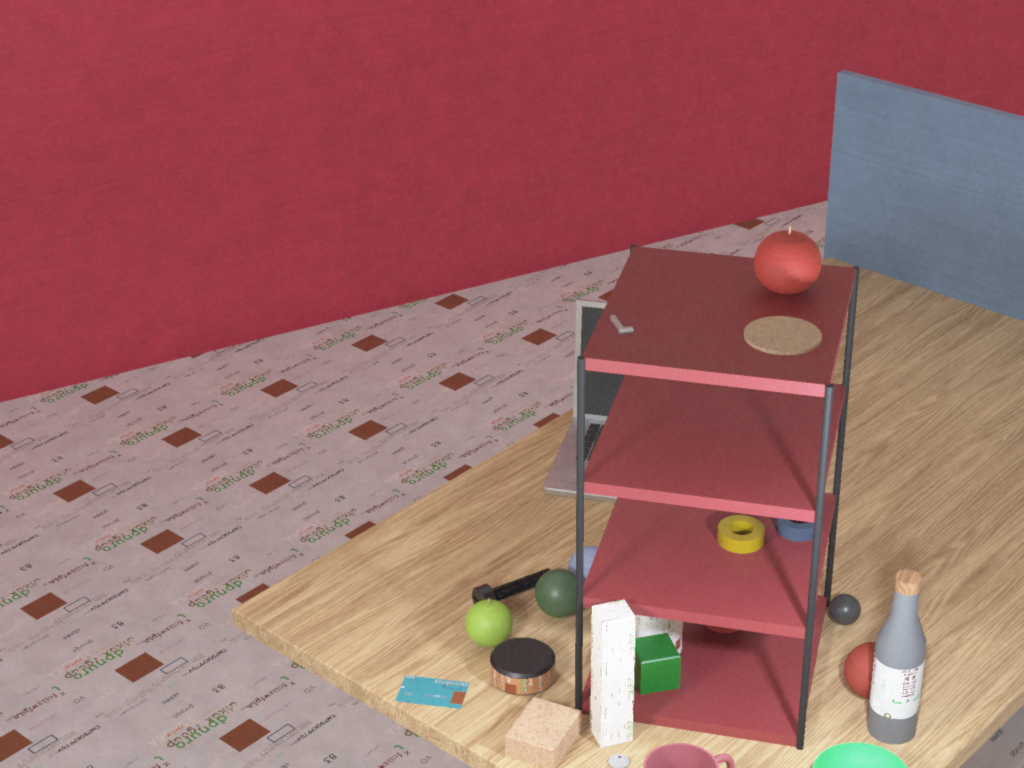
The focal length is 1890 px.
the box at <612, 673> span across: 0.05 m
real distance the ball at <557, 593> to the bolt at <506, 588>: 0.09 m
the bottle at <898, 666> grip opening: 0.06 m
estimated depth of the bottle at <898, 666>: 2.27 m
